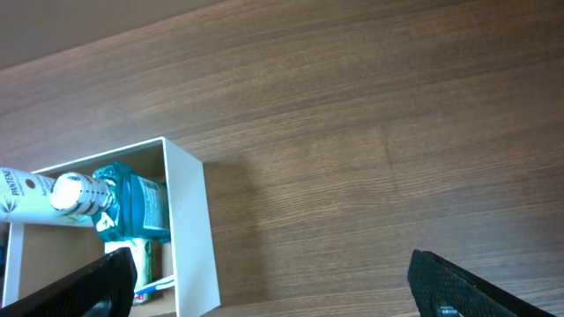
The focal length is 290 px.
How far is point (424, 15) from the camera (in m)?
0.417
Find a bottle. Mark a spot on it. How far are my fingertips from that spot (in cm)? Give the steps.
Where the fingertips would meet: at (278, 262), depth ≈ 9.5 cm
Bottle: at (124, 201), depth ≈ 26.2 cm
Ahead = object depth - fingertip depth = 26.2 - 9.5 = 16.7 cm
Right of the fingertips ≈ -14.2 cm
Down from the fingertips ≈ 0.6 cm
Distance = sqrt(ahead^2 + right^2 + down^2) = sqrt(16.7^2 + (-14.2)^2 + 0.6^2) = 21.9 cm
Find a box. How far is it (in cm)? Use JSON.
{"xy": [51, 250], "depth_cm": 34.1}
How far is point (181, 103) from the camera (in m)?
0.438
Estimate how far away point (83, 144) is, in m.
0.445
